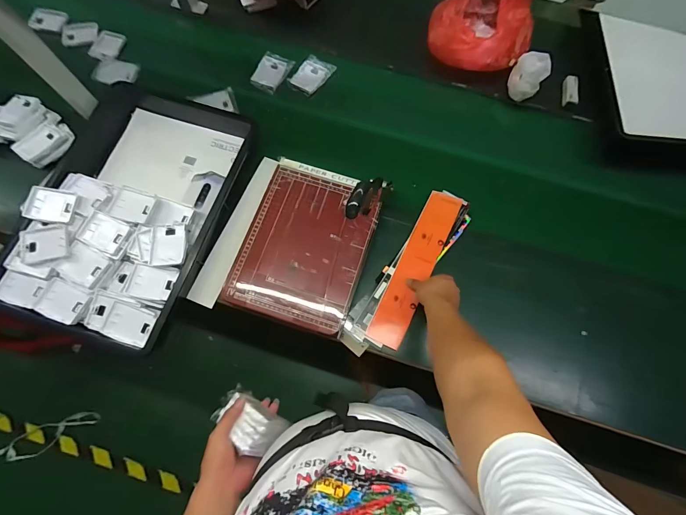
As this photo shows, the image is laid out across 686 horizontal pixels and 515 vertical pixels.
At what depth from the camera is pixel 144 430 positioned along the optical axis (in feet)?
4.541

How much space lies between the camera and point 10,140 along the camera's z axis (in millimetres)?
835

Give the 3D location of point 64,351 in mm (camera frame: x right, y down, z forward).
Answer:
(-1198, 408, 1557)

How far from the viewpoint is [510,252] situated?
2.927ft

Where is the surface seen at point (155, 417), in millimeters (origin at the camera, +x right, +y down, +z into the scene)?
(-736, 636, 1398)

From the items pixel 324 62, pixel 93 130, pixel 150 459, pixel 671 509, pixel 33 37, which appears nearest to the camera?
pixel 671 509

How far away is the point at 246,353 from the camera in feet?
5.090

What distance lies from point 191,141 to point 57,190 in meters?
0.363

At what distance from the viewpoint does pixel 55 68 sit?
724mm

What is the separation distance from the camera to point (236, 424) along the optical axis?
55.7 cm

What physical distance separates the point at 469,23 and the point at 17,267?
1.228 metres

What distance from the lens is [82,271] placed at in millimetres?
725

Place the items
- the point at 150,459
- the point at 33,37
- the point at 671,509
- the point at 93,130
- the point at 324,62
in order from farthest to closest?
the point at 150,459 > the point at 324,62 > the point at 93,130 > the point at 33,37 > the point at 671,509

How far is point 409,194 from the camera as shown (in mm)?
1040

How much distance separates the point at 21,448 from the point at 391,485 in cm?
172.1

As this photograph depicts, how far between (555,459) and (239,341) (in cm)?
144.9

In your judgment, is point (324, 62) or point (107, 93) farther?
point (324, 62)

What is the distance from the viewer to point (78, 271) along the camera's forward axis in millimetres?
726

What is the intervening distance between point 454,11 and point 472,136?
33.8 centimetres

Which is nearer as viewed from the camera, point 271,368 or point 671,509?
point 671,509

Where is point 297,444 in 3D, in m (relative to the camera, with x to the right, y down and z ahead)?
(-0.054, 0.230, 0.421)

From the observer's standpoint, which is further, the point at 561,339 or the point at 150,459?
the point at 150,459

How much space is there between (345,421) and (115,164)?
848 mm
